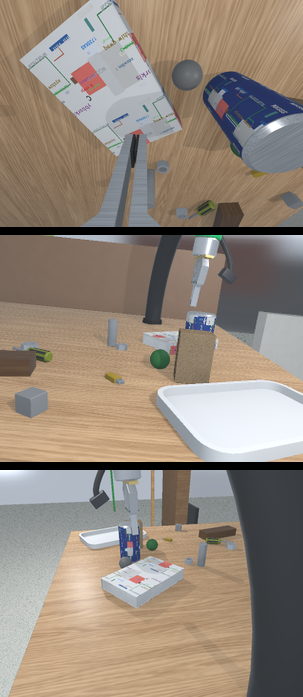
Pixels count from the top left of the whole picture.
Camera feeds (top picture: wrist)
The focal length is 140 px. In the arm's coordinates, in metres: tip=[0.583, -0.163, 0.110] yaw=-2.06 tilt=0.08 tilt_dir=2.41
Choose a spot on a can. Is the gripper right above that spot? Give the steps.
Can: pixel (257, 122)
Where the gripper would land: (144, 92)
Offset right in the image ≈ 0.095 m
Offset up in the image ≈ 0.010 m (as if seen from straight overhead; perspective puts the point's pixel below the landing spot)
Image right, in the arm's axes = (cos(yaw), sin(yaw)) = (cos(-2.06), sin(-2.06)) = (-0.470, -0.883)
Image up, in the arm's axes = (-sin(yaw), cos(yaw)) = (0.883, -0.470)
Move = offset right × image right + offset up × image up = 0.095 × (-0.470, -0.883) + 0.010 × (0.883, -0.470) = (-0.036, -0.089) m
Target = tip + move = (0.583, -0.163) + (-0.036, -0.089) = (0.547, -0.252) m
Length of the move = √((-0.036)² + (-0.089)²) = 0.096 m
Lined up (within 0.02 m)? 0.096 ≥ 0.02, so no
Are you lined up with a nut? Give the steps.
Nut: pixel (161, 164)
Where the gripper would land: (144, 92)
Offset right in the image ≈ 0.033 m
Offset up in the image ≈ -0.172 m
Image right, in the arm's axes = (cos(yaw), sin(yaw)) = (cos(-2.06), sin(-2.06)) = (-0.470, -0.883)
Image up, in the arm's axes = (-sin(yaw), cos(yaw)) = (0.883, -0.470)
Move = offset right × image right + offset up × image up = 0.033 × (-0.470, -0.883) + (-0.172) × (0.883, -0.470) = (-0.167, 0.052) m
Target = tip + move = (0.583, -0.163) + (-0.167, 0.052) = (0.416, -0.111) m
Length of the move = √((-0.167)² + 0.052²) = 0.175 m
Lined up (within 0.02 m)? 0.175 ≥ 0.02, so no
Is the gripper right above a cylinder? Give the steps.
Cylinder: pixel (151, 188)
Where the gripper would land: (144, 92)
Offset right in the image ≈ 0.012 m
Offset up in the image ≈ -0.201 m
Image right, in the arm's axes = (cos(yaw), sin(yaw)) = (cos(-2.06), sin(-2.06)) = (-0.470, -0.883)
Image up, in the arm's axes = (-sin(yaw), cos(yaw)) = (0.883, -0.470)
Move = offset right × image right + offset up × image up = 0.012 × (-0.470, -0.883) + (-0.201) × (0.883, -0.470) = (-0.183, 0.084) m
Target = tip + move = (0.583, -0.163) + (-0.183, 0.084) = (0.400, -0.079) m
Length of the move = √((-0.183)² + 0.084²) = 0.201 m
Lined up (within 0.02 m)? 0.201 ≥ 0.02, so no
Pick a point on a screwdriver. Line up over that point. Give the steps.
Screwdriver: pixel (204, 209)
Where the gripper would land: (144, 92)
Offset right in the image ≈ 0.160 m
Offset up in the image ≈ -0.344 m
Image right, in the arm's axes = (cos(yaw), sin(yaw)) = (cos(-2.06), sin(-2.06)) = (-0.470, -0.883)
Image up, in the arm's axes = (-sin(yaw), cos(yaw)) = (0.883, -0.470)
Move = offset right × image right + offset up × image up = 0.160 × (-0.470, -0.883) + (-0.344) × (0.883, -0.470) = (-0.379, 0.020) m
Target = tip + move = (0.583, -0.163) + (-0.379, 0.020) = (0.204, -0.143) m
Length of the move = √((-0.379)² + 0.020²) = 0.380 m
Lined up before moving (within 0.02 m)? 0.380 ≥ 0.02, so no
